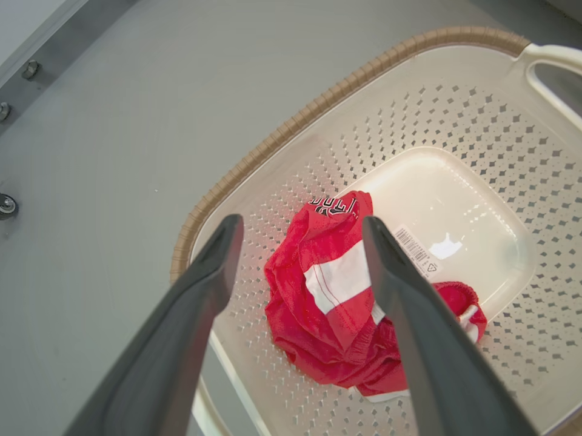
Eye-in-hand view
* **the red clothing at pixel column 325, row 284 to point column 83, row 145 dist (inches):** 18
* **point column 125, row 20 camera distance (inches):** 20
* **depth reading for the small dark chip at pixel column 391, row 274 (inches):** not in frame
